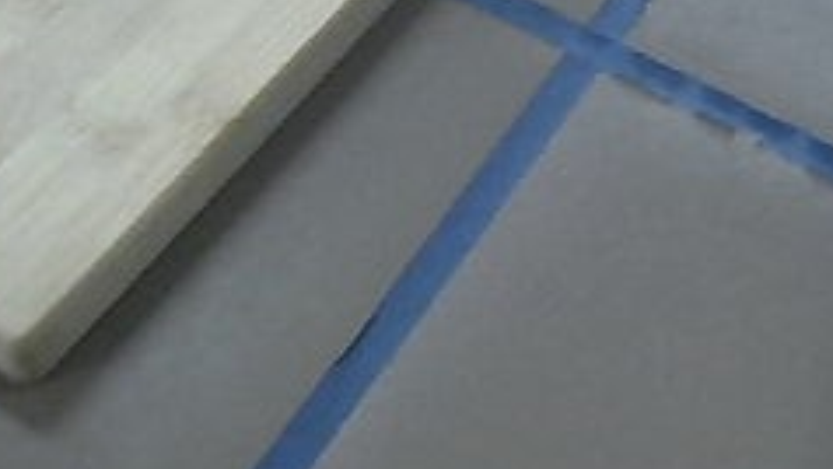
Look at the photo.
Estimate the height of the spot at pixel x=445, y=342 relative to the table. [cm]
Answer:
0.0 cm
